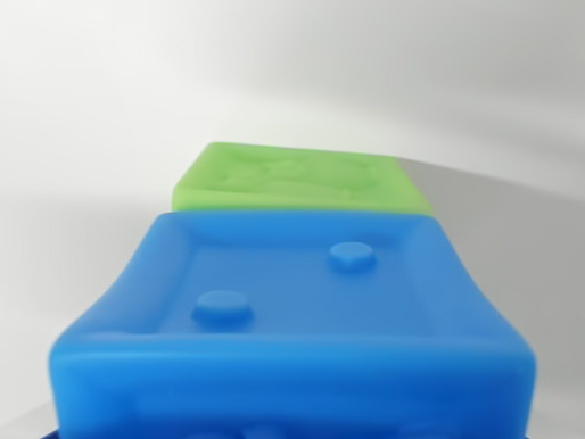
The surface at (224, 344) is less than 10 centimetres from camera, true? yep
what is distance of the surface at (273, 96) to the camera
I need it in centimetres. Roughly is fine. around 15 centimetres
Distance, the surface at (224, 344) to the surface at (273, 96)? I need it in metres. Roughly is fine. around 0.10 metres
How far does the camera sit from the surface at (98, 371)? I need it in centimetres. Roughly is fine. around 7 centimetres
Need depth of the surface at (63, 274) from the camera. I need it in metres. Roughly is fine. around 0.17 metres
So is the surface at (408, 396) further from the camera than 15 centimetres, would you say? nope
